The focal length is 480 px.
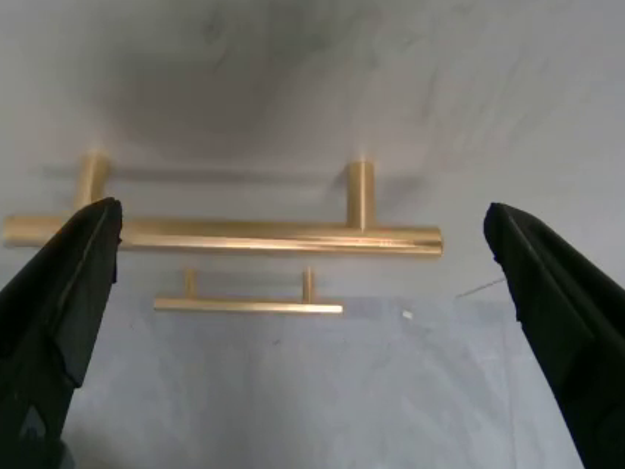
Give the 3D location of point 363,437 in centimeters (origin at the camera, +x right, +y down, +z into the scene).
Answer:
(5.6, 22.6, 54.7)

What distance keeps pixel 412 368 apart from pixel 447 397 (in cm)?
5.0

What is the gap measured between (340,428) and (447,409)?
0.12 m

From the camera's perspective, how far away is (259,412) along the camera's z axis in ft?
1.79

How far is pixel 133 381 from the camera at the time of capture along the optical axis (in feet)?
1.78

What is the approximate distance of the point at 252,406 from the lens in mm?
547

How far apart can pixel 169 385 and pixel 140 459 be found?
0.276 ft

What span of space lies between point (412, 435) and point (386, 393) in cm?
5.3

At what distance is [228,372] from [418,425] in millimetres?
221

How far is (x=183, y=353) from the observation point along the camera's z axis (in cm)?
55.3

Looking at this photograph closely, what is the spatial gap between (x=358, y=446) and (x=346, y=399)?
51 millimetres

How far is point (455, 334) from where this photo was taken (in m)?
0.58

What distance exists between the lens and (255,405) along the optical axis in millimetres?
547

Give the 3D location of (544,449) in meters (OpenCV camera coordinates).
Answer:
(0.253, 0.236, 0.555)

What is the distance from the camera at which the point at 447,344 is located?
574 millimetres

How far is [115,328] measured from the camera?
1.819 ft

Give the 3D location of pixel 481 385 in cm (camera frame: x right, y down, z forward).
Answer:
(19.0, 17.1, 56.7)

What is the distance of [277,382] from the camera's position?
1.816ft
